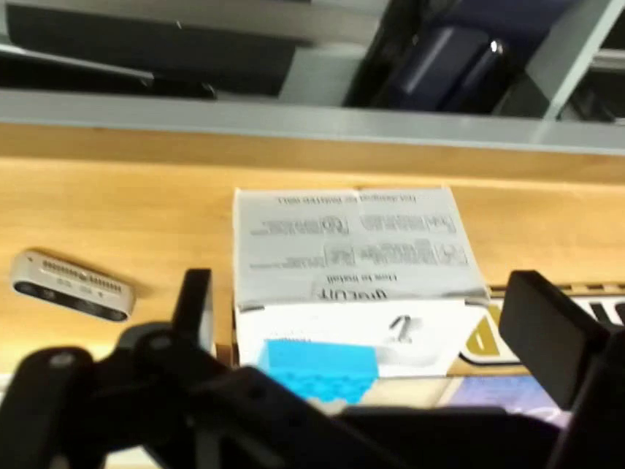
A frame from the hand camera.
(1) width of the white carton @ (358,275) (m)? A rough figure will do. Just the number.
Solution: 0.13
